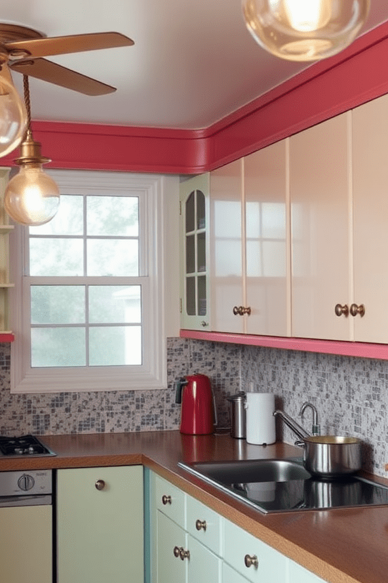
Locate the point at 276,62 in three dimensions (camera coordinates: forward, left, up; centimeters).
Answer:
(325, -29, 81)

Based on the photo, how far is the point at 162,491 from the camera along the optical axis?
3.74 metres

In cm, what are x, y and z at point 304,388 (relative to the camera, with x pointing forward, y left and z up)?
(401, -48, -42)

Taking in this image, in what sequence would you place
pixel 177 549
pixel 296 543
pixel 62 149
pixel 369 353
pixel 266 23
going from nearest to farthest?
pixel 266 23
pixel 296 543
pixel 369 353
pixel 177 549
pixel 62 149

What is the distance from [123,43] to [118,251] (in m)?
2.82

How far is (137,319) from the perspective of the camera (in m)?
4.72

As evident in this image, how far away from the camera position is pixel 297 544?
7.72 ft

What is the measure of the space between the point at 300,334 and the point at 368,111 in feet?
2.84

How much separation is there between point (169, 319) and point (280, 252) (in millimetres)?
1370

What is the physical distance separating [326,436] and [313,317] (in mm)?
588

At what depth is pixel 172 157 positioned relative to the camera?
4512 mm

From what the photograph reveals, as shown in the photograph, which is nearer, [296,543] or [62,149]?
[296,543]

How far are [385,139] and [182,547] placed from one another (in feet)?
5.61

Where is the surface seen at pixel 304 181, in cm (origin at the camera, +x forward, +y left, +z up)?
(325, -39, 39)

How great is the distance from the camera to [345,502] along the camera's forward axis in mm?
2925

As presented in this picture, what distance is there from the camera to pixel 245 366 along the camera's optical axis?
4759 mm

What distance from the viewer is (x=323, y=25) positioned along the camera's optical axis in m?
1.10

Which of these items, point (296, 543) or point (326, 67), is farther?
point (326, 67)

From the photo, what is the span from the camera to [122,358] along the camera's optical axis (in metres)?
4.68

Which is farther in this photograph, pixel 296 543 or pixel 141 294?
pixel 141 294

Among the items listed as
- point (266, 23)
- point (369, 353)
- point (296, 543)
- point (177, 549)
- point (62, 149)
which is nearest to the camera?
point (266, 23)

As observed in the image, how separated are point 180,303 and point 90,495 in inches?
48.4

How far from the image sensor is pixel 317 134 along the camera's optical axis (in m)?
3.15
